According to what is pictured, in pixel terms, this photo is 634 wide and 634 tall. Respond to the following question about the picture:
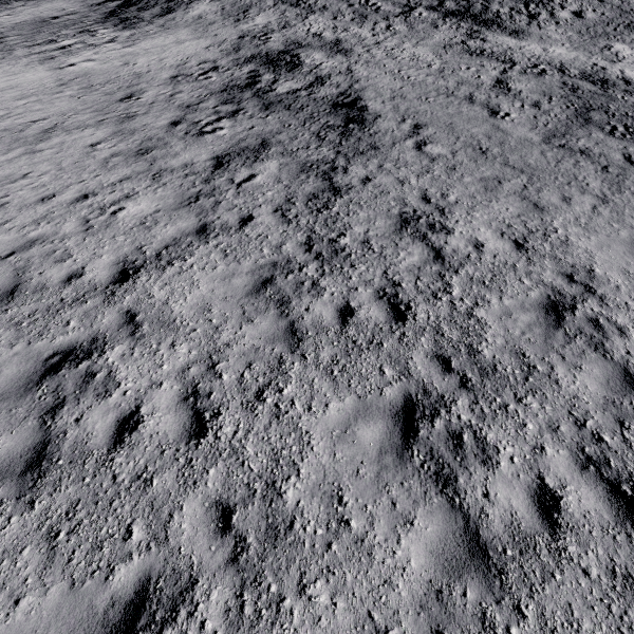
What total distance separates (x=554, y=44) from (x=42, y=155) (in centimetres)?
2856

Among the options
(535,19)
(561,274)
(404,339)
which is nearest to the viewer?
(404,339)

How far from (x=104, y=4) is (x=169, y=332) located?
44798mm

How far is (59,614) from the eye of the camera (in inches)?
136

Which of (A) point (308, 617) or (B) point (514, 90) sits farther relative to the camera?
(B) point (514, 90)

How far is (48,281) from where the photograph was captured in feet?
23.0

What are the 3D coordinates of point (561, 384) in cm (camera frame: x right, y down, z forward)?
(403, 111, 562)

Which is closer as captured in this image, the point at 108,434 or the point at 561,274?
the point at 108,434

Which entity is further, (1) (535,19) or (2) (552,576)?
(1) (535,19)

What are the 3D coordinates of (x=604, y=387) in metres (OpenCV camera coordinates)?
(4.71, 1.16, 5.60)

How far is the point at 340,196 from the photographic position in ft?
32.4

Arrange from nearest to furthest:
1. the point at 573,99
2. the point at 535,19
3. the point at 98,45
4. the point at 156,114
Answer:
the point at 156,114
the point at 573,99
the point at 98,45
the point at 535,19

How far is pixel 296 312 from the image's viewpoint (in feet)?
21.7

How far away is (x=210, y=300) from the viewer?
6762 mm

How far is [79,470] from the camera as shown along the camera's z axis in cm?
444

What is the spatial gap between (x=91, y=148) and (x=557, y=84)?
2093 cm

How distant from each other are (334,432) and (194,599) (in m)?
2.48

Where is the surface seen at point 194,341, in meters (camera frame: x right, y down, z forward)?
(-2.19, 0.45, 6.02)

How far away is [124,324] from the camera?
6.25 metres

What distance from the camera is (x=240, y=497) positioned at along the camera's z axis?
4280 mm

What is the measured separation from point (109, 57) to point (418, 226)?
78.5ft

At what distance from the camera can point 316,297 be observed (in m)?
6.91

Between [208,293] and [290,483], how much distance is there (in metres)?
4.11
